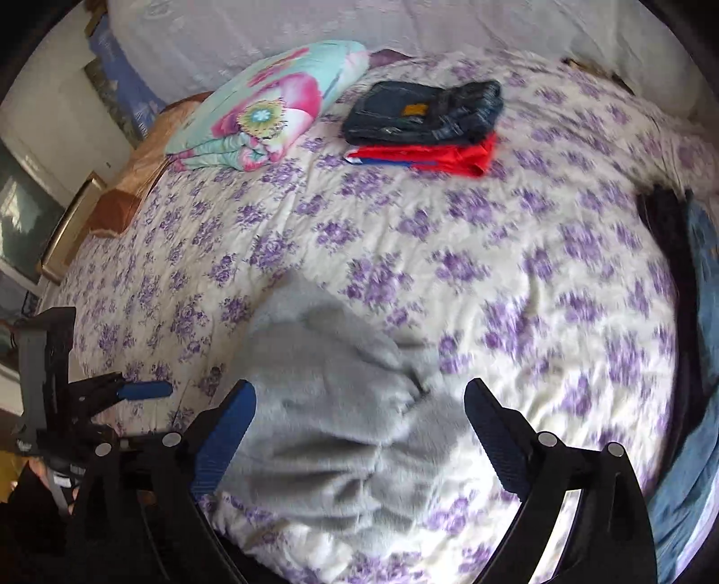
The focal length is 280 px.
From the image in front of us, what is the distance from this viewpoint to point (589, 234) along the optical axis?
10.59 inches

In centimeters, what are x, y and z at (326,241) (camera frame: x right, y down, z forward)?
(-4.7, -8.7, 36.4)

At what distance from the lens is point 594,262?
0.841ft

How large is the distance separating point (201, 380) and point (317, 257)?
229 mm

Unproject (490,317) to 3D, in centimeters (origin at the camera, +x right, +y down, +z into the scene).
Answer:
(13.6, 1.2, 27.0)

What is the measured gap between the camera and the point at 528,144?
13.77 inches

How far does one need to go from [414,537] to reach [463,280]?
0.277 metres

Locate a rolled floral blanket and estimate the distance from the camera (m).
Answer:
(269, 107), 0.388 m

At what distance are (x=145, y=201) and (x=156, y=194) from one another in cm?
4.3

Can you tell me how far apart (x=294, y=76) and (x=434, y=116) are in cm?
32.9

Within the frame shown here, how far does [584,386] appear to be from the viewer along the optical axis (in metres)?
0.213

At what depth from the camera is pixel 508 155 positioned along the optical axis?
1.151ft

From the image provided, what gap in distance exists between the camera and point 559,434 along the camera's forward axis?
205 mm

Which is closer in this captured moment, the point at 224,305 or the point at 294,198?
the point at 224,305

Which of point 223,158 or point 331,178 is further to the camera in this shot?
point 223,158

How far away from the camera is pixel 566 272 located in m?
0.264

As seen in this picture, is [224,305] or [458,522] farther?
[224,305]

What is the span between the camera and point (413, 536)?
19.7 centimetres

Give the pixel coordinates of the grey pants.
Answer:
(332, 418)
